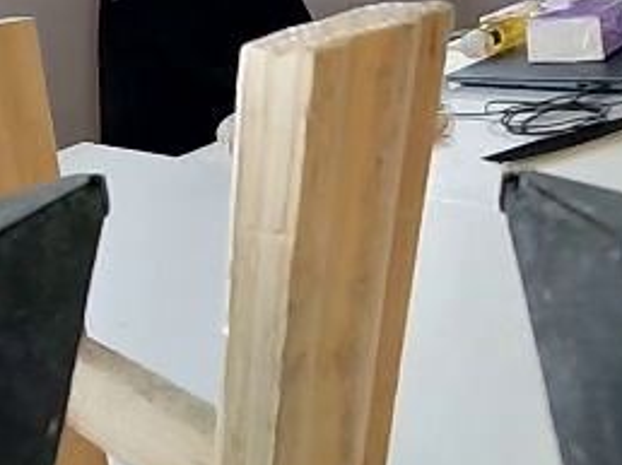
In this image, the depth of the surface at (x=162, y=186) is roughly 29.9 inches.
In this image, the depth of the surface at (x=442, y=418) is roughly 14.7 inches.
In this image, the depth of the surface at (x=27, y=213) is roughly 3.3 inches.
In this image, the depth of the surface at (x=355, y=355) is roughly 5.4 inches.
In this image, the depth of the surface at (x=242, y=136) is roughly 4.6 inches.
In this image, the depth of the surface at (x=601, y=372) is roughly 3.0 inches.
